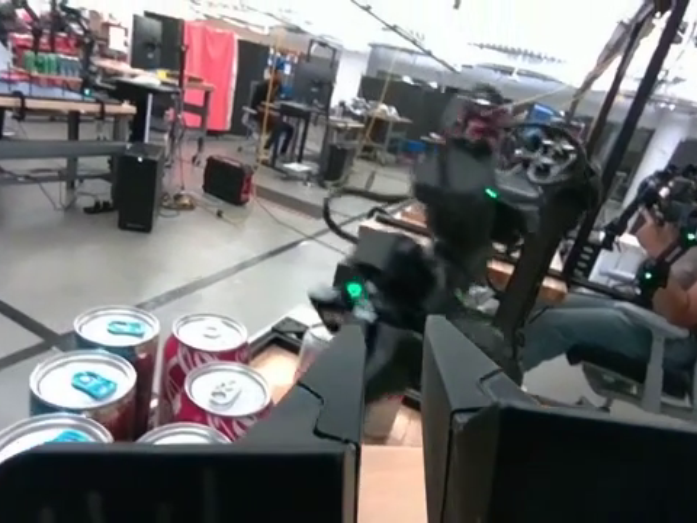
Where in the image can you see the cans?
(144, 385)

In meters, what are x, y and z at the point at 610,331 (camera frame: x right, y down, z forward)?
(0.994, 0.269, 1.839)

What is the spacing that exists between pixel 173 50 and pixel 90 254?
211.7 centimetres

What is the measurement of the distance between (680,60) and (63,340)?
529.3 centimetres

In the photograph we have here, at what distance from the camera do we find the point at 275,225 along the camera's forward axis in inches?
167.11

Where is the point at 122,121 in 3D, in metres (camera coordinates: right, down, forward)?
(-1.781, -1.104, 3.599)

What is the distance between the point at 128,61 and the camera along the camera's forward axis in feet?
12.572

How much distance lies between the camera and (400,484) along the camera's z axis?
42.1 centimetres

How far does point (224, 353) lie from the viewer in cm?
32.7

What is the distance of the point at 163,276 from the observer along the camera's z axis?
2.848 m

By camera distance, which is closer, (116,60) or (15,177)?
(15,177)

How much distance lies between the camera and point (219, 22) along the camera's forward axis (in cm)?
488.1

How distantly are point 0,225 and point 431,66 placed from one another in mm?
4119

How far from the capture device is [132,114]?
140.61 inches

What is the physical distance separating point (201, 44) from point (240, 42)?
429mm

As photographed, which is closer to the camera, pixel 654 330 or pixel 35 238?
pixel 654 330

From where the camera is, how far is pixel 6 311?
2.120m

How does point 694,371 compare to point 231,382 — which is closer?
point 231,382
